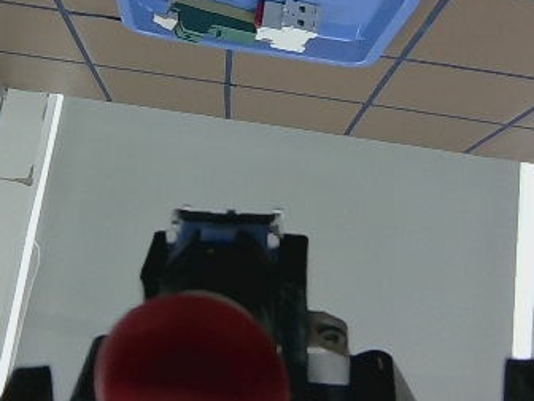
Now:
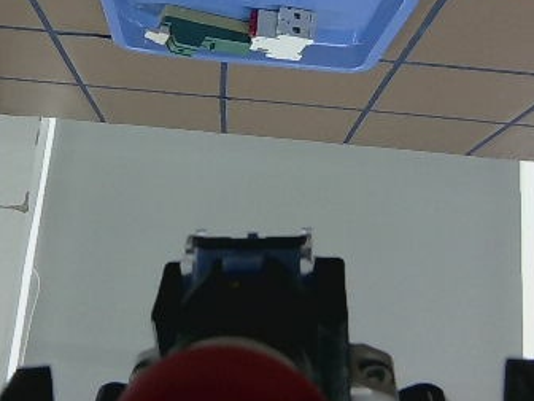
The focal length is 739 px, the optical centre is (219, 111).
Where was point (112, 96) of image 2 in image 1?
[119, 76]
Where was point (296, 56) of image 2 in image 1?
[300, 48]
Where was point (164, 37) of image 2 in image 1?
[172, 22]
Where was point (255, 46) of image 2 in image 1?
[260, 36]
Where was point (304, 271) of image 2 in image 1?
[271, 244]
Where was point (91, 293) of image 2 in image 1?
[89, 268]
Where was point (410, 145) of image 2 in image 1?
[409, 140]
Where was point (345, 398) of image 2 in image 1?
[302, 355]
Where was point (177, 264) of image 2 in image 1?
[163, 233]
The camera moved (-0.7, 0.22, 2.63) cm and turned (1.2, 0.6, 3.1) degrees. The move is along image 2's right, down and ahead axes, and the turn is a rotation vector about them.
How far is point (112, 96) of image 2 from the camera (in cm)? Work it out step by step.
Same point in image 1: (119, 76)
Lens distortion: small
With the camera's turn undone = (119, 76) rotated by (-1.2, -0.6, -3.1) degrees = (110, 97)
Disparity in x = 110 - 112 = -2 px, too small to triangulate
Depth ≈ 127.2 cm
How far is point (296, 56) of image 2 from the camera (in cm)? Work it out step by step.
Same point in image 1: (300, 48)
Lens distortion: small
With the camera's turn undone = (300, 48) rotated by (-1.2, -0.6, -3.1) degrees = (289, 60)
Disparity in x = 289 - 296 = -7 px, too small to triangulate
Depth ≈ 91.3 cm
